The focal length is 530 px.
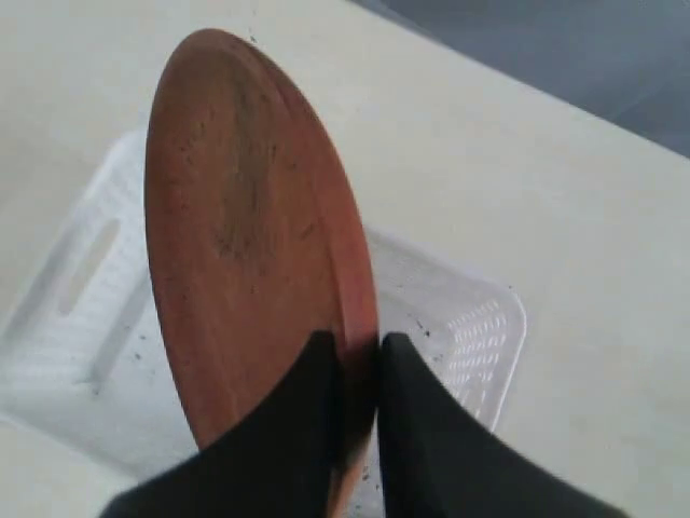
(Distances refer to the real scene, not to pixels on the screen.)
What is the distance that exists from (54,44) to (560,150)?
361 millimetres

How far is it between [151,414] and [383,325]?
149 mm

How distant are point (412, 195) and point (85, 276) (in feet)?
0.709

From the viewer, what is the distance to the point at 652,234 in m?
0.366

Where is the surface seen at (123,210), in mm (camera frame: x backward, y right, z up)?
(-341, -141, 17)

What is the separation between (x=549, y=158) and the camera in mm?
376

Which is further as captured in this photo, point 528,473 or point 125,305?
point 125,305

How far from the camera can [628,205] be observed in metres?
0.370

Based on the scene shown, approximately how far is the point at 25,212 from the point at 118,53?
12.5 cm

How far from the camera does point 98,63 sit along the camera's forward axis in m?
0.370

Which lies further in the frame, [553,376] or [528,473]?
[553,376]

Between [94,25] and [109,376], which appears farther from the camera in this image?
[94,25]

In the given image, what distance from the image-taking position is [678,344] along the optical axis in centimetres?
34.6

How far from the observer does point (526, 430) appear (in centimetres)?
32.7

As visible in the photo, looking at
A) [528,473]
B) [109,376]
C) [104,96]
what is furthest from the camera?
[104,96]

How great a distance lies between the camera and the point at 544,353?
340mm

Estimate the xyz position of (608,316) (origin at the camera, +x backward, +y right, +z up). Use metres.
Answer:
(-0.349, 0.172, -0.052)

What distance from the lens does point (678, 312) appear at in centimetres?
35.2

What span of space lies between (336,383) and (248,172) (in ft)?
0.217

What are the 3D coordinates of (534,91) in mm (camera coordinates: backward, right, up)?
(-390, 139, 106)

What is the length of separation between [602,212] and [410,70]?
167 millimetres

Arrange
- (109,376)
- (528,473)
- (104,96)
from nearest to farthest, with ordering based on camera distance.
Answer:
(528,473)
(109,376)
(104,96)

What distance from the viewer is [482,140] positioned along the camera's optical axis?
14.83 inches
